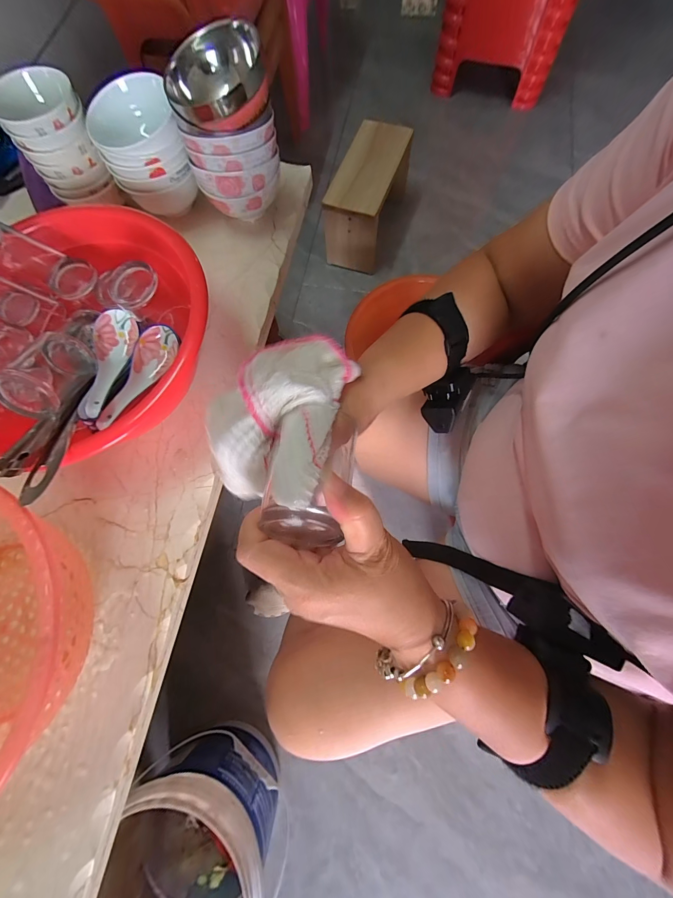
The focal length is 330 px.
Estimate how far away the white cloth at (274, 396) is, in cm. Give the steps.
Edge pixels: (333, 339), (217, 474)
Physical span across the line of sight ≈ 11.8 cm
Span in the image = √((333 − 217)² + (474 − 339)²) = 178 px
Distance from the camera = focal length × physical span / span in the image = 330 × 11.8 / 178 = 21.9 cm
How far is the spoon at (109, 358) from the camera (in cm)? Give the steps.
Edge pixels: (116, 308), (94, 420)
Physical span across the line of sight ≈ 12.1 cm
Span in the image = √((116 − 94)² + (420 − 308)²) = 114 px
Distance from the camera = focal length × physical span / span in the image = 330 × 12.1 / 114 = 35.0 cm
